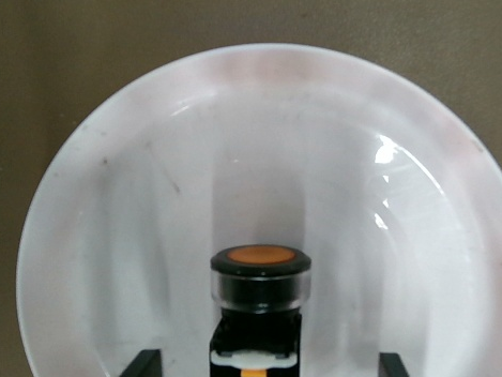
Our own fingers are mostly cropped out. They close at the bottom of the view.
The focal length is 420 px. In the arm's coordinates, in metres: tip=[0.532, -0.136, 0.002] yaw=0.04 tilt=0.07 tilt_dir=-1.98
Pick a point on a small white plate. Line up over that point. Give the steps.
Small white plate: pixel (306, 149)
Going straight down, the gripper lands at: (274, 366)
Offset right in the image ≈ 0.013 m
Offset up in the image ≈ 0.086 m
Image right, in the arm's axes = (cos(yaw), sin(yaw)) = (cos(0.04), sin(0.04)) = (0.999, 0.040)
Image up, in the arm's axes = (-sin(yaw), cos(yaw)) = (-0.040, 0.999)
Move = offset right * image right + offset up * image up = 0.013 * (0.999, 0.040) + 0.086 * (-0.040, 0.999) = (0.010, 0.086) m
New position = tip + move = (0.532, -0.136) + (0.010, 0.086) = (0.542, -0.050) m
Distance to move = sqrt(0.010^2 + 0.086^2) = 0.087 m
Lined up to begin with (within 0.02 m)? 0.087 >= 0.02, so no
